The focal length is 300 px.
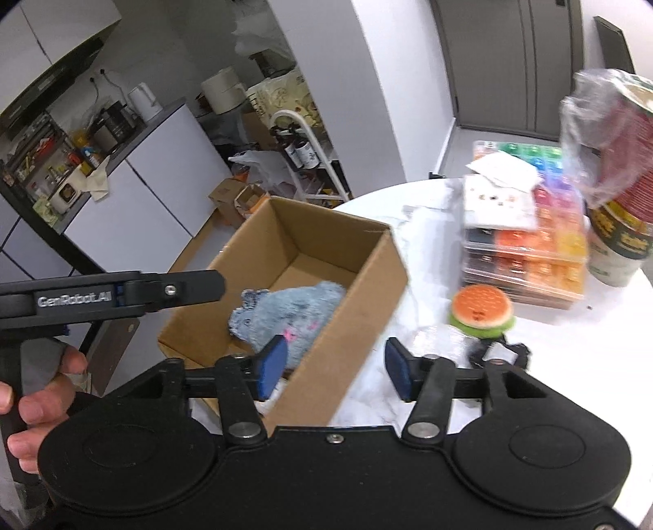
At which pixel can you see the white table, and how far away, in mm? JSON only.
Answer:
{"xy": [571, 367], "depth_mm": 211}

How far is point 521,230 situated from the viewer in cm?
24.5

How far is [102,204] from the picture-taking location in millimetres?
1154

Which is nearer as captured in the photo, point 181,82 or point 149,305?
point 149,305

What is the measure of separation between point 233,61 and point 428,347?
2218 millimetres

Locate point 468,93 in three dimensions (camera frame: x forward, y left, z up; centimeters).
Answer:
(142.8, -77.8, 102.7)

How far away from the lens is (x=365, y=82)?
76.6 centimetres

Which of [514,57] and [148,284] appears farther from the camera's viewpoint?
[514,57]

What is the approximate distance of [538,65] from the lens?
1.037 metres

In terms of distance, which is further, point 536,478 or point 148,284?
point 148,284

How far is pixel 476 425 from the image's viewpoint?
0.054 meters

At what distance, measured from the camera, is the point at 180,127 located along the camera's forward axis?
1.422m

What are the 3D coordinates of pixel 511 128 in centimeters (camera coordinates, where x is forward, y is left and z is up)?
(144.6, -105.4, 84.0)

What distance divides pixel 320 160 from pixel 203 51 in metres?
1.566

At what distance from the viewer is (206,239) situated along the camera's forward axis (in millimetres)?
1764

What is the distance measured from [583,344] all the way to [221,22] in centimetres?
230.5

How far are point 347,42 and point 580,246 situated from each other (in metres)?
0.782

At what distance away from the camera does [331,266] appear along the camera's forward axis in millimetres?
369
